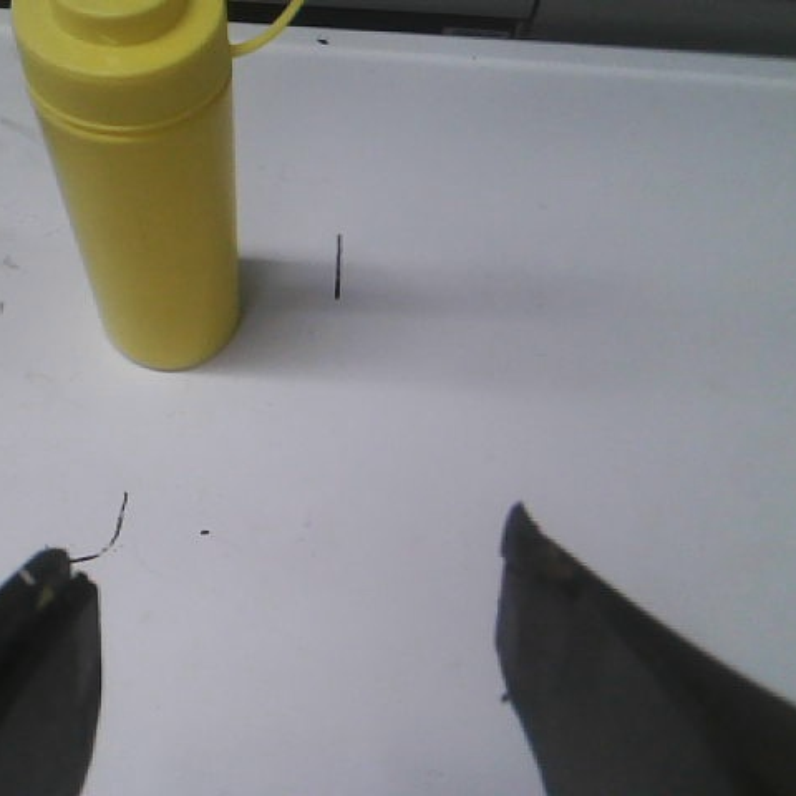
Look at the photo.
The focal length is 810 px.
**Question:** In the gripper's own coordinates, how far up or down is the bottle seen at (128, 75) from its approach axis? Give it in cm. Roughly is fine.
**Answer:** Move the gripper 7 centimeters up.

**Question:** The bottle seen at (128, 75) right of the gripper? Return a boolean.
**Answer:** False

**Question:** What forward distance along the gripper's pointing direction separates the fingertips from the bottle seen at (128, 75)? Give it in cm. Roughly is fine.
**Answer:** Around 14 centimeters to go.

